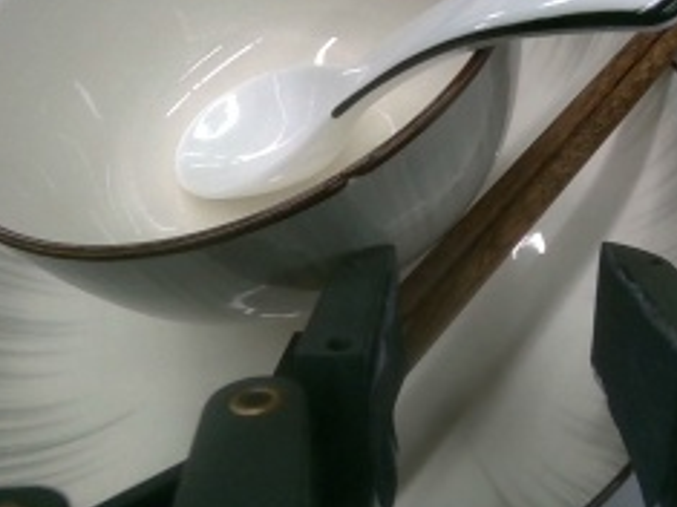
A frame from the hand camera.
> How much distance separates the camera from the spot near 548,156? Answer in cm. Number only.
12.7
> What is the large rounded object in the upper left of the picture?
A bowl
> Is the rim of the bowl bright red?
No, the bowl's rim is brown.
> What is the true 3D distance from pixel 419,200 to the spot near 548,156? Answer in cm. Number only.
4.0
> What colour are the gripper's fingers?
Dark green or black
